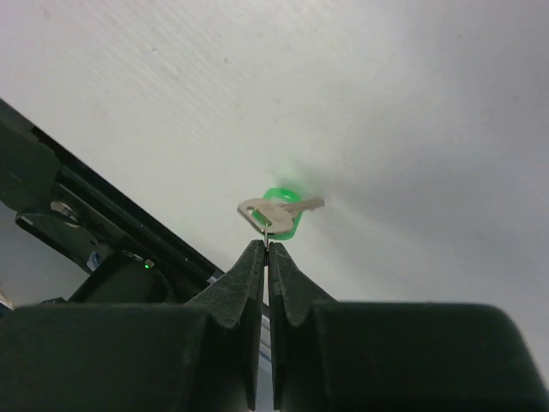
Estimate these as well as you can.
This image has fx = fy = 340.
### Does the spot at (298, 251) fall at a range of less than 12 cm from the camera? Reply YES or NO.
NO

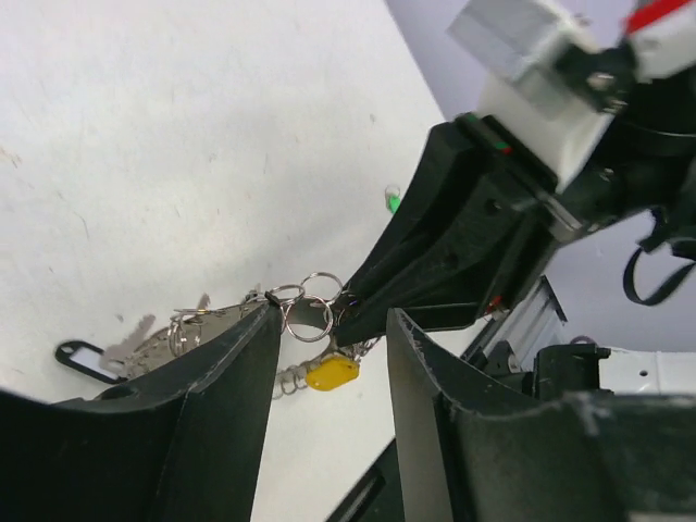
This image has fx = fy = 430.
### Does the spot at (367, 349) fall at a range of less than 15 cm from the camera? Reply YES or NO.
NO

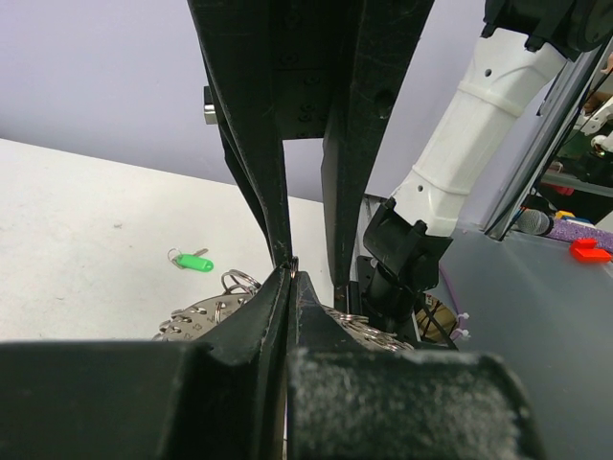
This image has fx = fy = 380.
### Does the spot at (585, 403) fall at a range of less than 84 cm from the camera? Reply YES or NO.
YES

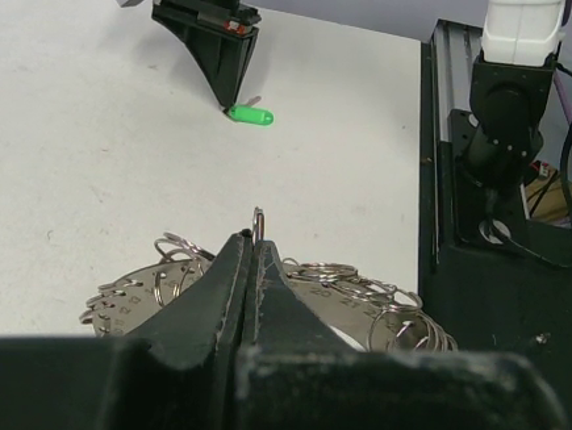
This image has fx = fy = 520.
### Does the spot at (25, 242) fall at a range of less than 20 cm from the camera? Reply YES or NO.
NO

